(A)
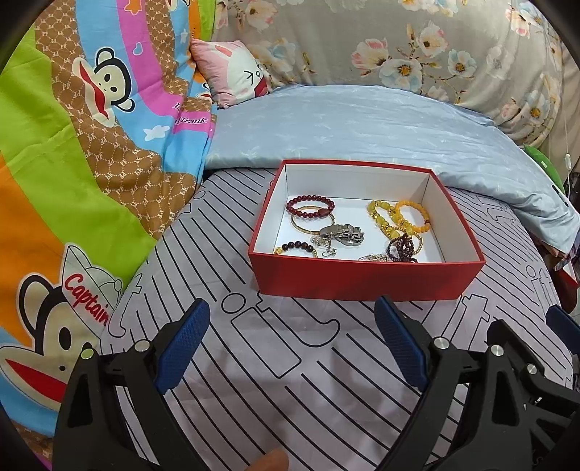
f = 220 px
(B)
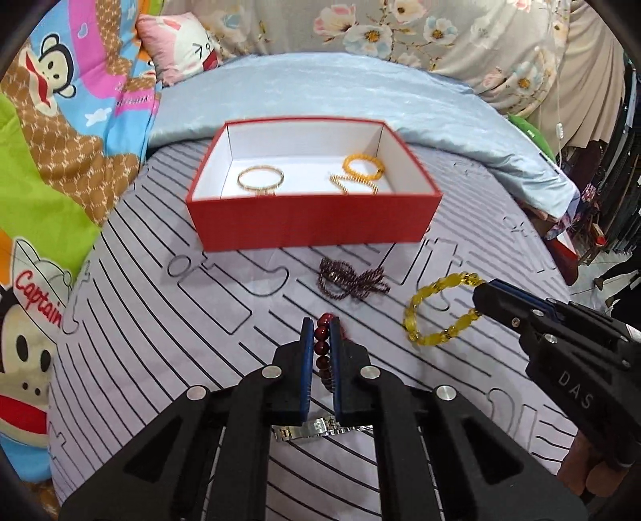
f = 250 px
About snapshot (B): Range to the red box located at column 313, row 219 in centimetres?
That's 20.9 centimeters.

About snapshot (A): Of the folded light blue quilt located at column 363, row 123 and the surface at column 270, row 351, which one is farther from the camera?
Probably the folded light blue quilt located at column 363, row 123.

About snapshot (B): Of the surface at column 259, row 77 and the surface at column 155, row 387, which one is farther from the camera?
The surface at column 259, row 77, I'd say.

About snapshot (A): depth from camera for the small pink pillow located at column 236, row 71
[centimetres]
Depth: 70.0 centimeters.

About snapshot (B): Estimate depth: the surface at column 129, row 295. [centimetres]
Its depth is about 18.7 centimeters.

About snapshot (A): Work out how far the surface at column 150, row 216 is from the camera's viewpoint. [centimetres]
Maybe 35.9 centimeters.

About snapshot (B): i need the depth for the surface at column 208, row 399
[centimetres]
6.5 centimeters or so.

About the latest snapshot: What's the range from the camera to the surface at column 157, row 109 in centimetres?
40.0 centimeters, roughly.

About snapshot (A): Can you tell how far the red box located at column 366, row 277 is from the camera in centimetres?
Depth: 18.2 centimeters.

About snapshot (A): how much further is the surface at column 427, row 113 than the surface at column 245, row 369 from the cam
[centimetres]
Around 48.8 centimeters deeper.

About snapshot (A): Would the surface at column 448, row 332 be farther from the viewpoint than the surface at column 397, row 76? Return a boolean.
False

